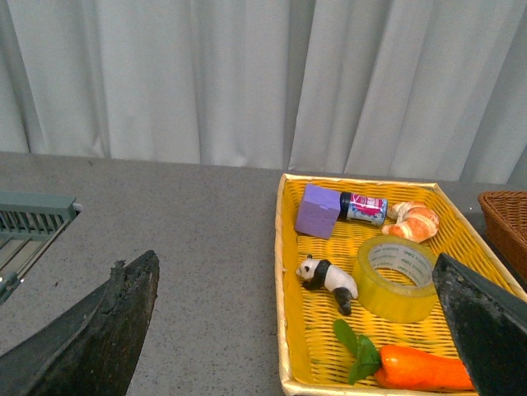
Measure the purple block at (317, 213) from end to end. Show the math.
Physical span ≈ 7.9 cm
Edge pixels: (312, 235), (324, 188)
Span in pixels = √((324 − 312)² + (235 − 188)²) = 49 px
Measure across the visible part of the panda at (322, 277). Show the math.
Physical span ≈ 7.6 cm
Edge pixels: (301, 263), (351, 298)
Span in pixels = √((351 − 301)² + (298 − 263)²) = 61 px
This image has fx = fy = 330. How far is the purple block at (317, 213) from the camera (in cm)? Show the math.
Distance = focal length × physical span ÷ span in pixels = 330 × 7.9 ÷ 49 = 53.2 cm
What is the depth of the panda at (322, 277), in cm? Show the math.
Distance = focal length × physical span ÷ span in pixels = 330 × 7.6 ÷ 61 = 41.1 cm
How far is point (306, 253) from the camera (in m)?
0.51
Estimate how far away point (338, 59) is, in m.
0.61
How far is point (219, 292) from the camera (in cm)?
44.4
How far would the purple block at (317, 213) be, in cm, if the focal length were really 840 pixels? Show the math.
Distance = focal length × physical span ÷ span in pixels = 840 × 7.9 ÷ 49 = 135.4 cm
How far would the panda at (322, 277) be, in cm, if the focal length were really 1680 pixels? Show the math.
Distance = focal length × physical span ÷ span in pixels = 1680 × 7.6 ÷ 61 = 209.3 cm
